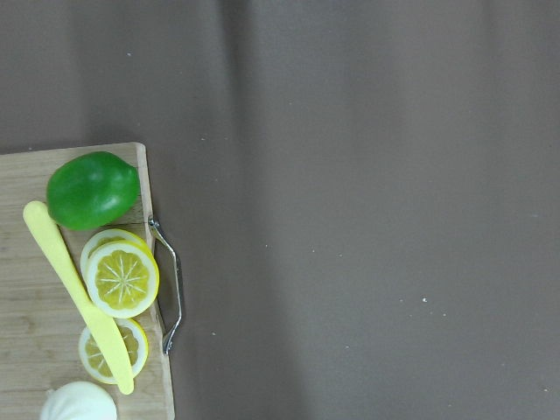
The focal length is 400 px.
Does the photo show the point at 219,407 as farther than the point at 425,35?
Yes

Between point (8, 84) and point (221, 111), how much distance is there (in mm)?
185

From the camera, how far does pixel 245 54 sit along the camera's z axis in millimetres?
326

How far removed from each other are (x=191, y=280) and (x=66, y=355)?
0.12 metres

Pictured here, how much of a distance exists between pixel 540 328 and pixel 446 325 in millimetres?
74

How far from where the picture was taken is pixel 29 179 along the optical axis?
33.1 cm

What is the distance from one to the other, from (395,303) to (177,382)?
199 millimetres

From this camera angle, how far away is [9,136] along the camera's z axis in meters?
0.34

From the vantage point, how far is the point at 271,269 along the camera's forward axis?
1.109 ft

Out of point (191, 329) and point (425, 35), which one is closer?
point (425, 35)

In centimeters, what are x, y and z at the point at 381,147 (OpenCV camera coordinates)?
(8.0, -4.9, 32.4)

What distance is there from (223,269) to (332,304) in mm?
95

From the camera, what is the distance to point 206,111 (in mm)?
332

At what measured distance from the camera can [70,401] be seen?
314mm

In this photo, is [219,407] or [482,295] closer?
[482,295]

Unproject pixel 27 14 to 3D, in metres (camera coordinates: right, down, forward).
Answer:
(-0.212, -0.162, 0.336)

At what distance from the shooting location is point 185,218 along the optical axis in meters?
0.34

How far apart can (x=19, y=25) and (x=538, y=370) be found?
0.52m

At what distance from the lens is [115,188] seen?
285mm

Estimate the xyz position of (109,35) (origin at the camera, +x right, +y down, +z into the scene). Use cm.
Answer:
(-14.1, -14.3, 33.3)

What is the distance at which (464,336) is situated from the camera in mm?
331
